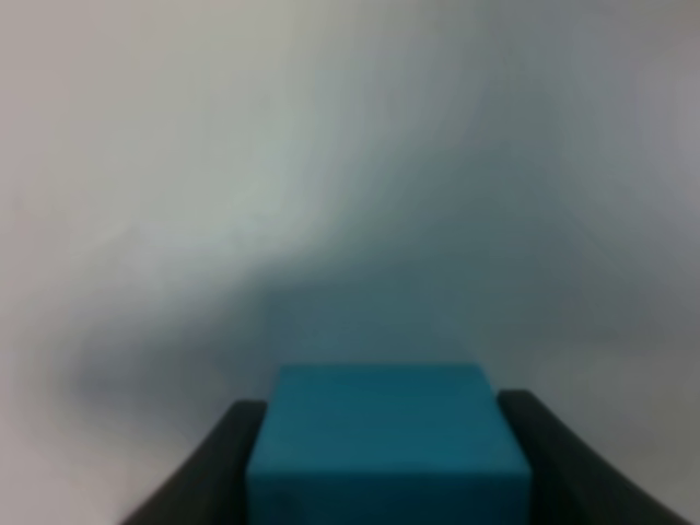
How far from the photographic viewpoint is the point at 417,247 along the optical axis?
131 mm

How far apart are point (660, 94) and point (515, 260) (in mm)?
40

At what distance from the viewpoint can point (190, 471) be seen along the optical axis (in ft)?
0.351

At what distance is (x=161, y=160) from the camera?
0.131m

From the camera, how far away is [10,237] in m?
0.134

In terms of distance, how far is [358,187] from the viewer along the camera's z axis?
0.427 ft

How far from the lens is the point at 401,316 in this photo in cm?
13.5

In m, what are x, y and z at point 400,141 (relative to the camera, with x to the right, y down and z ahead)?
(0.009, -0.023, 0.128)

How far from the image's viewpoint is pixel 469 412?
12.3 centimetres

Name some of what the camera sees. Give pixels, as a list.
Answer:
- loose light blue cube [388,439]

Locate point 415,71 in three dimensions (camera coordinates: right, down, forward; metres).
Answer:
(0.012, -0.036, 0.125)

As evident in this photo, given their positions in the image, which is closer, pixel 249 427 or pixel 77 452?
pixel 249 427

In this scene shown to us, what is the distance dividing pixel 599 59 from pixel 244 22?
66 mm

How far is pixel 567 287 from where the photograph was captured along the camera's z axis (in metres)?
0.133

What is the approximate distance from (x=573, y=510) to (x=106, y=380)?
9.4 centimetres
